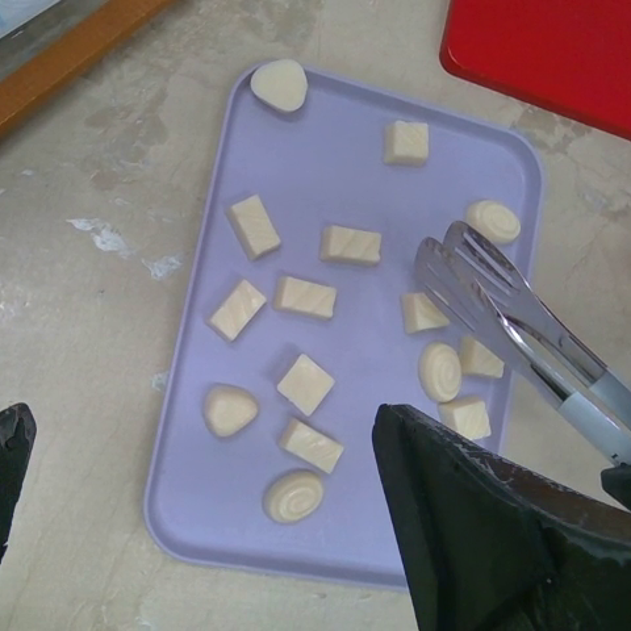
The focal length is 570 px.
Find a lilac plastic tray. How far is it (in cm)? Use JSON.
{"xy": [300, 158], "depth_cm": 35.6}
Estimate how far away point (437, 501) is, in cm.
12.0
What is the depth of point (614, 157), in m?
0.406
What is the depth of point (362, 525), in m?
0.355
